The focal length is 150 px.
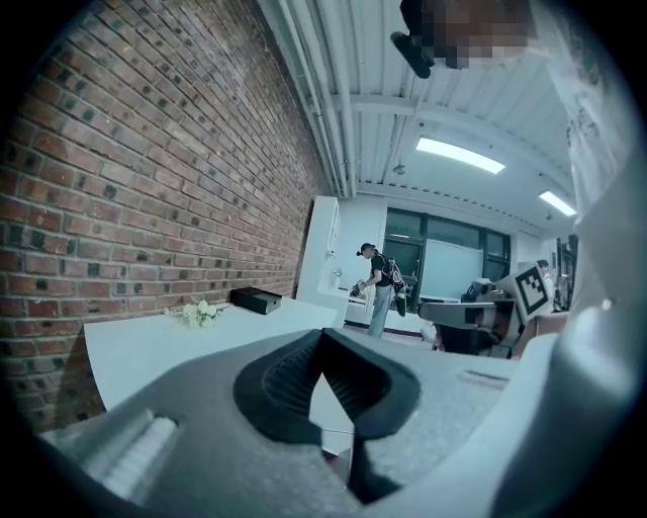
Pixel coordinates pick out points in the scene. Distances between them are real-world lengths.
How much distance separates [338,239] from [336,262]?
1.724 ft

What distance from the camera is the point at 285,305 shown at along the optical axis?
1050 mm

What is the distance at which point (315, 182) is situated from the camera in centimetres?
191.8

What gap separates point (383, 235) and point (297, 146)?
2214 millimetres

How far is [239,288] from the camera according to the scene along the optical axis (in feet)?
2.893

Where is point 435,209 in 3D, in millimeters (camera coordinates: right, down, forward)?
(2406, -1003, 2791)

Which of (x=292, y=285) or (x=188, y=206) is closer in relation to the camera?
(x=188, y=206)

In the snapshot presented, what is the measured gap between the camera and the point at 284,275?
1521 millimetres

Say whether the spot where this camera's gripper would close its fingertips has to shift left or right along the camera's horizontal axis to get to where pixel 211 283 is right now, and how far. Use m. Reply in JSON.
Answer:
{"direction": "left", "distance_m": 0.584}

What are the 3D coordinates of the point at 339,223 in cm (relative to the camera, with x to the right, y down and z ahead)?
(24.4, -51.4, 231.0)

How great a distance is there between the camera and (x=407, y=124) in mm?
1379

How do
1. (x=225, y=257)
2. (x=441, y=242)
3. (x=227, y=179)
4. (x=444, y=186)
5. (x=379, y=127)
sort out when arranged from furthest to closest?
1. (x=441, y=242)
2. (x=444, y=186)
3. (x=379, y=127)
4. (x=225, y=257)
5. (x=227, y=179)

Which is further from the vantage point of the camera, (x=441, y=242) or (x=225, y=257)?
(x=441, y=242)

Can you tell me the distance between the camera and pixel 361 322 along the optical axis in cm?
277.9

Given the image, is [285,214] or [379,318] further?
[379,318]

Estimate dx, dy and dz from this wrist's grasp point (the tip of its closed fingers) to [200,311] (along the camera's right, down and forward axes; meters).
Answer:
(-0.466, 0.151, 0.355)

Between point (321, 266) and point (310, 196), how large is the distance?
2.888 feet

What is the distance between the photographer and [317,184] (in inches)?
78.85

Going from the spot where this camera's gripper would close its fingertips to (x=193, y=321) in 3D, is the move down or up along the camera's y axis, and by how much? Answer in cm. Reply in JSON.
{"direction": "down", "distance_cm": 18.9}

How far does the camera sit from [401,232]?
3.098 meters

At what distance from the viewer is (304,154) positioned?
1432 mm

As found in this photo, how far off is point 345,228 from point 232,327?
2670 millimetres

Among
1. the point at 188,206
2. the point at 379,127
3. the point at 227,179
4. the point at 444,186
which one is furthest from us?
the point at 444,186

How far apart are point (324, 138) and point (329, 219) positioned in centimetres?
97.3

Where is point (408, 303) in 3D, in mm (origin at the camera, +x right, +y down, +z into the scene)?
(1850, 1008, 2982)

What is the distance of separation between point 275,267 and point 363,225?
2.129 m

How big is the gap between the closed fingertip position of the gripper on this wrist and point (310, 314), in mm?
923
